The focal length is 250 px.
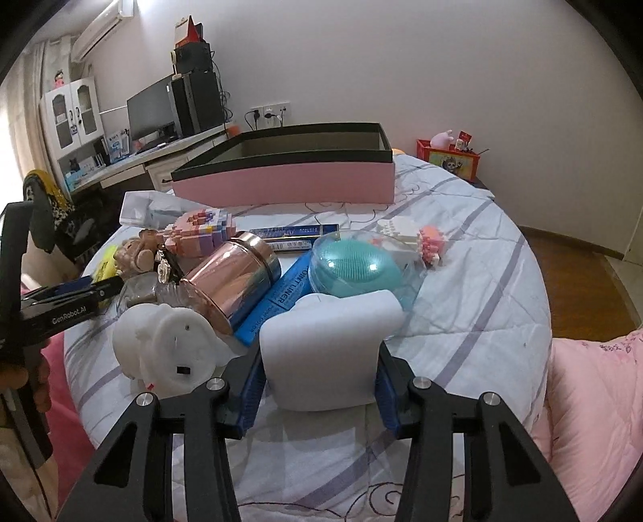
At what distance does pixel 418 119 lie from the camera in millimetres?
1100

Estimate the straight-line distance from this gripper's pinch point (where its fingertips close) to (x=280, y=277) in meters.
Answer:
0.054

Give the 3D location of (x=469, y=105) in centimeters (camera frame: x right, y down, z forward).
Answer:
(86.5, -95.8, 95.3)

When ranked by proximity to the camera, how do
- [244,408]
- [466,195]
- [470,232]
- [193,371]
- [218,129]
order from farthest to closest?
[218,129] > [466,195] > [470,232] > [193,371] > [244,408]

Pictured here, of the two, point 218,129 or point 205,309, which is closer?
point 205,309

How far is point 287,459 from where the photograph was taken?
0.279 feet

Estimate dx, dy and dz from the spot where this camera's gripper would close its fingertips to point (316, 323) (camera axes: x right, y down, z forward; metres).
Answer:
(-0.001, -0.018, -0.035)

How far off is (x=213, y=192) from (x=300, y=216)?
12.4cm

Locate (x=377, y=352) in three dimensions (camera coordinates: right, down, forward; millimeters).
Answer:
(24, 31, 93)

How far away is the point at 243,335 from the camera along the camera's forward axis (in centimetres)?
13.3

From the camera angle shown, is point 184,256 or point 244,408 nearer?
point 244,408

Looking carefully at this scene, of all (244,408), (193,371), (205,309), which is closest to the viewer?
(244,408)

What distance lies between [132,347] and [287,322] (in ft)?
0.250

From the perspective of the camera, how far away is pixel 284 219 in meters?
0.244

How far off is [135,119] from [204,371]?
77.84 inches

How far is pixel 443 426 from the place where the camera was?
5.4cm

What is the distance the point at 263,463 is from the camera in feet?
0.274

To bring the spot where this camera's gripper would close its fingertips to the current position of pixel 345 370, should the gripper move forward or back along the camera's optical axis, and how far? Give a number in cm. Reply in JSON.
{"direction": "back", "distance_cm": 3.8}

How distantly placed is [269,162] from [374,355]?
0.745 ft

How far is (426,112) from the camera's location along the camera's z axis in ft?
3.480

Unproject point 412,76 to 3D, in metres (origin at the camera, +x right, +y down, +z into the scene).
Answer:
(0.519, -1.069, 0.940)

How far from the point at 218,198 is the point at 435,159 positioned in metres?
1.166

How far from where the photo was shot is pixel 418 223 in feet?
0.703

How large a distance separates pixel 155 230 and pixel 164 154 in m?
1.116

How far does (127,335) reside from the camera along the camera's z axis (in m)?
0.091

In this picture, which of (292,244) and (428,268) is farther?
(292,244)

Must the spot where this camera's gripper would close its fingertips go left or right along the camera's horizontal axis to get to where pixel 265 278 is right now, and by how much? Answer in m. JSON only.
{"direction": "left", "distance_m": 0.032}
